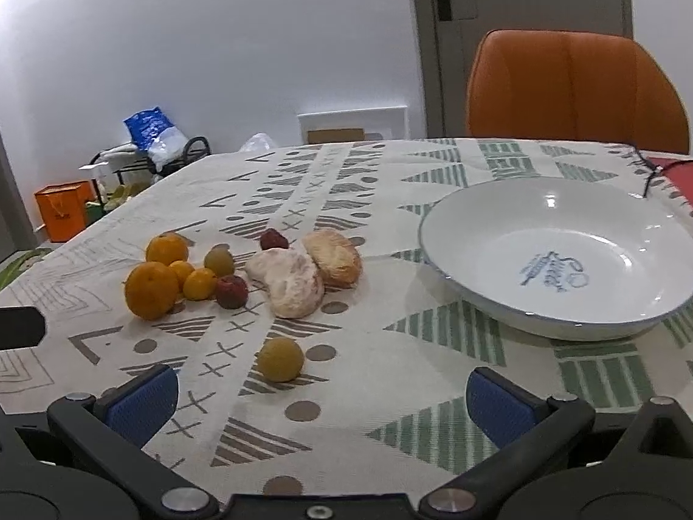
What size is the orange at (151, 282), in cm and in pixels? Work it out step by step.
True span ≈ 4.2 cm
Endpoints: (151, 262), (151, 320)
Span in pixels = 320 − 262 = 58 px
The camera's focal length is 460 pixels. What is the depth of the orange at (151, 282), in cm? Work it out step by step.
Distance from the camera = focal length × true span ÷ span in pixels = 460 × 4.2 ÷ 58 = 33.3 cm
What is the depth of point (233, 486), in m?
0.19
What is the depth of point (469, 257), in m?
0.32
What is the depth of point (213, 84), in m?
1.88
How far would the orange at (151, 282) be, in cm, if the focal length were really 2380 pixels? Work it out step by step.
Distance from the camera = focal length × true span ÷ span in pixels = 2380 × 4.2 ÷ 58 = 172.3 cm
